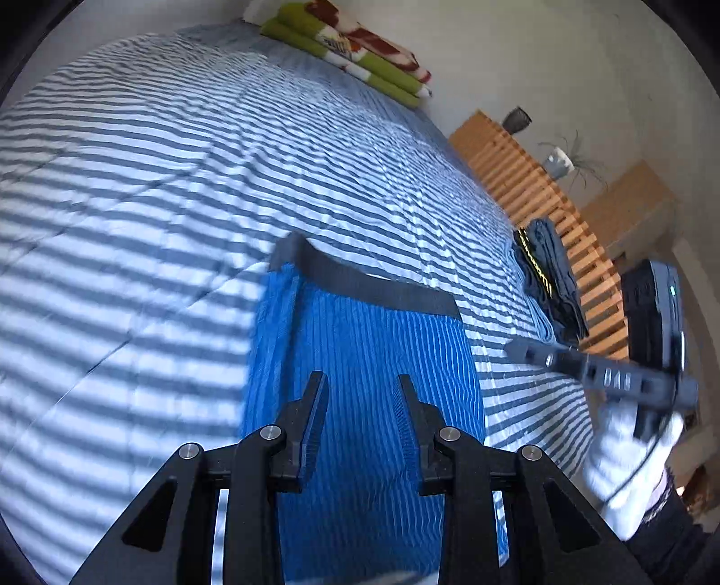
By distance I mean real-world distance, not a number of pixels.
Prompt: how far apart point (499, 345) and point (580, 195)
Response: About 335.8 centimetres.

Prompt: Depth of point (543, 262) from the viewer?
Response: About 50.3 centimetres.

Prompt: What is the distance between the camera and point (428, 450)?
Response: About 7.4 centimetres.

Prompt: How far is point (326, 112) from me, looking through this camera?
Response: About 42.5 centimetres.

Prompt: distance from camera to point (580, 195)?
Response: About 230.4 centimetres.

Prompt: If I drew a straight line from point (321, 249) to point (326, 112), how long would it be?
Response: About 36.3 centimetres.

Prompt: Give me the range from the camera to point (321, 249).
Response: About 24.0 centimetres.

